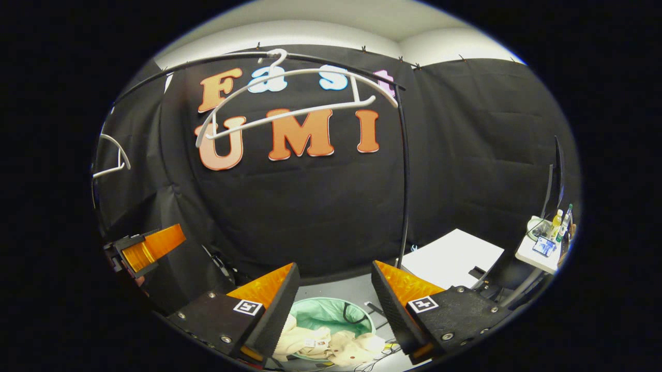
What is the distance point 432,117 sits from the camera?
43.35 inches

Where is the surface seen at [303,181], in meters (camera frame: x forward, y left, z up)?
(0.854, 0.148, 0.051)

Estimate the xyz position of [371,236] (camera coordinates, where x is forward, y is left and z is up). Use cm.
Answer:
(100.3, -25.0, -34.0)

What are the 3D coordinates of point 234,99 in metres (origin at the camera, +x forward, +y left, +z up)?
(0.678, 0.557, 0.585)

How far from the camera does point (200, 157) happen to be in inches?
27.51

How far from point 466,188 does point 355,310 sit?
114.8cm

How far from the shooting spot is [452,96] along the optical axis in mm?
862

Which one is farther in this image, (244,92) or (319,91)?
(319,91)

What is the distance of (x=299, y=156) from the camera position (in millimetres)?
835

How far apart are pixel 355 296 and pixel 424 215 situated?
939mm

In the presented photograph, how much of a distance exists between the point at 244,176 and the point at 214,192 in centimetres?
22.1

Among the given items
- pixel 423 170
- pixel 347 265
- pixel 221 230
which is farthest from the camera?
pixel 423 170

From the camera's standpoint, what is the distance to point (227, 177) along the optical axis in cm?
76.7

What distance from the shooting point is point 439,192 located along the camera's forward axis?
114.6cm

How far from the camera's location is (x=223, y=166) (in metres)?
0.753

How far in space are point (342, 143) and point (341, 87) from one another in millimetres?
467

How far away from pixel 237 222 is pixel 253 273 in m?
0.448

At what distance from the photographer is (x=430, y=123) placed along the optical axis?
45.01 inches

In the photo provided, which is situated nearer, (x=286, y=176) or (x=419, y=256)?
(x=419, y=256)

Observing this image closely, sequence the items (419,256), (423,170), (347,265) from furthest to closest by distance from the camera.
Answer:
(423,170) > (347,265) > (419,256)

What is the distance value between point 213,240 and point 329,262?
761mm

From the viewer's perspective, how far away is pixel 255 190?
0.805 m

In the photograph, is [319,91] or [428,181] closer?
[319,91]
